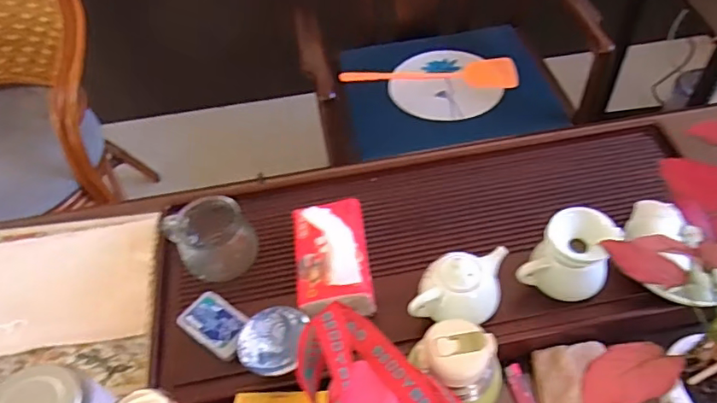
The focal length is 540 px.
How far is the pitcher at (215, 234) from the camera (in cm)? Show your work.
Opposite edges: (189, 202), (237, 278)
True size ~ 11.2 cm
Size in the image = sqrt((237 - 189)**2 + (278 - 202)**2) = 90 px
Depth = focal length * true size / size in the image = 540 * 11.2 / 90 = 67.2 cm
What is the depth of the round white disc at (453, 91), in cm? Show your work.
Opposite edges: (387, 89), (505, 89)
True size ~ 30.3 cm
Size in the image = 505 - 387 = 118 px
Depth = focal length * true size / size in the image = 540 * 30.3 / 118 = 138.7 cm
